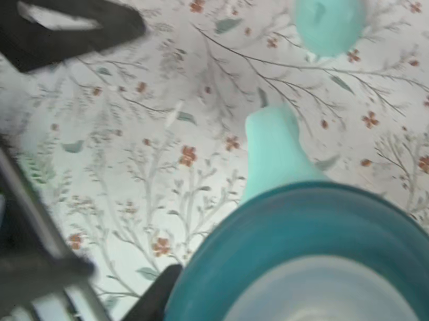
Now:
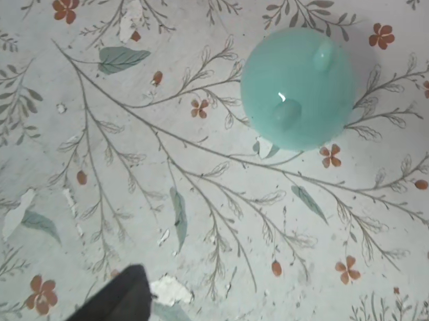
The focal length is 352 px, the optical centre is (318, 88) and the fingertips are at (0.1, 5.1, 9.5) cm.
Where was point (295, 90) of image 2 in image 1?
[320, 0]
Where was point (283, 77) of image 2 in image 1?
out of view
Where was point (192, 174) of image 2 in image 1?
[269, 78]
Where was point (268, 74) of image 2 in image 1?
out of view
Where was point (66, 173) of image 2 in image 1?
[199, 89]
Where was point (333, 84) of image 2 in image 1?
out of view
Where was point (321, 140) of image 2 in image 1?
[346, 46]
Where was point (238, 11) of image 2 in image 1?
out of view
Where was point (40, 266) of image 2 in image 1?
[186, 140]
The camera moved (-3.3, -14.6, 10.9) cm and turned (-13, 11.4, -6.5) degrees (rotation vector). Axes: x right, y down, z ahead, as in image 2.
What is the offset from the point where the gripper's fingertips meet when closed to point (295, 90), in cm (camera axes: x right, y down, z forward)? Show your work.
Same point in image 1: (320, 0)
Lens distortion: small
With the camera's turn undone = (320, 0) rotated by (13, -11.4, 6.5) degrees = (262, -97)
Parallax in y = -97 - 90 = -187 px
Pixels from centre = -97 - 88 = -185 px
Depth = (focal length * move down - pixels from centre * move ahead) / parallax = (352 * (-14.6) - (-185) * 10.9) / (-187) = (-5139.2 - (-2016.5)) / (-187) = -3122.7 / (-187) = 16.7 cm
Right of the camera = (x - centre x) * depth / focal length = (295 - 318) * 16.7 / 352 = -1.1 cm
Down from the camera = (y - centre y) * depth / focal length = (90 - 88) * 16.7 / 352 = 0.1 cm
Offset = (right, down, depth) - fingertips = (-1.1, 0.1, 16.7) - (0.1, 5.1, 9.5) = (-1.2, -5.0, 7.2) cm
Between the fingers? no
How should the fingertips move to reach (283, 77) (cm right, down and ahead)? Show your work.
Same point in image 1: out of view, so can't triangulate
Depth: about 17.5 cm
Right of the camera = (x - centre x) * depth / focal length = (283 - 318) * 17.5 / 352 = -1.7 cm
Down from the camera = (y - centre y) * depth / focal length = (77 - 88) * 17.5 / 352 = -0.5 cm
Offset = (right, down, depth) - fingertips = (-1.7, -0.5, 17.5) - (0.1, 5.1, 9.5) = (-1.8, -5.6, 8.0) cm
Between the fingers? no
